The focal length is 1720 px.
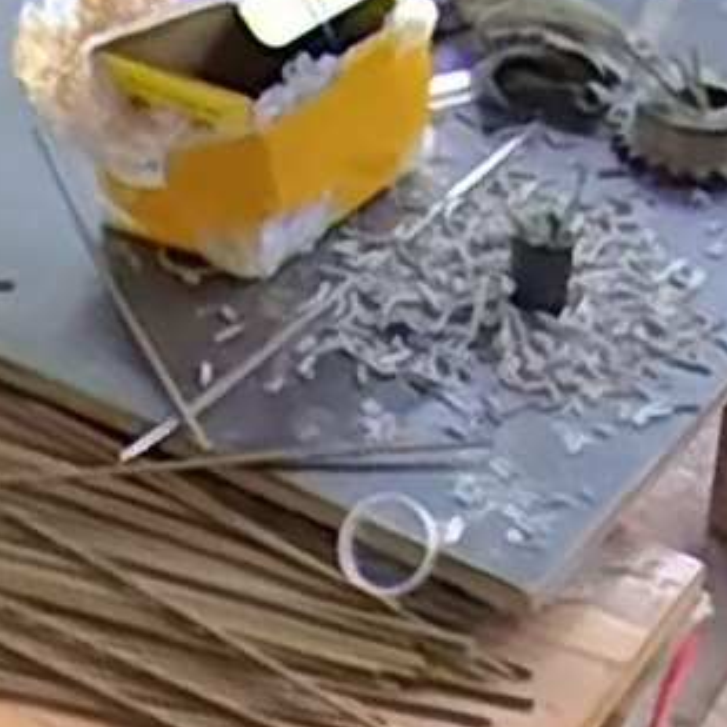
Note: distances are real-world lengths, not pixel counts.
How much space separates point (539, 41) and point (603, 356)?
252 millimetres

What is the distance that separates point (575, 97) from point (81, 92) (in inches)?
10.59

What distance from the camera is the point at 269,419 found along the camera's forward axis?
703 mm

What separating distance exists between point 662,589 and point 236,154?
10.32 inches

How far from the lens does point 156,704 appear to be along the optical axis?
0.598 meters

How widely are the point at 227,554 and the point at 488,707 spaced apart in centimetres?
11.9

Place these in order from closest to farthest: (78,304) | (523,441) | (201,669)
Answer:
(201,669) → (523,441) → (78,304)

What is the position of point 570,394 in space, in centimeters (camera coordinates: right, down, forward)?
(8.4, 1.2, 70.2)

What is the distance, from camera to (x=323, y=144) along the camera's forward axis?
79.9 centimetres

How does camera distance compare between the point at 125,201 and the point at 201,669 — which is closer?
the point at 201,669

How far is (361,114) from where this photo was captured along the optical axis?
0.808m

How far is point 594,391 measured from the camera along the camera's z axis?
2.302 feet

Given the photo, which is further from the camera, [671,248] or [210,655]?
[671,248]

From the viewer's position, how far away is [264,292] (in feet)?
2.546

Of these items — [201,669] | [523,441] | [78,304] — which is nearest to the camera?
[201,669]

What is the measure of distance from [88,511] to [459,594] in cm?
15.2

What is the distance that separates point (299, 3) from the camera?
29.52 inches

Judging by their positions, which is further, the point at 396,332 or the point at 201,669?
the point at 396,332

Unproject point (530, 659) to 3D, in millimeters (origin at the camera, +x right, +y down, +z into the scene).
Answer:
(60, 106, 614)

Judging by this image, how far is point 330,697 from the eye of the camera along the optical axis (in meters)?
0.595

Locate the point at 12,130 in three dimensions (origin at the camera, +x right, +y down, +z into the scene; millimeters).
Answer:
(-183, -122, 896)

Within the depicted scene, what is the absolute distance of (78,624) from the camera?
0.626 metres

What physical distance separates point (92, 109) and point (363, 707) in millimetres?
324
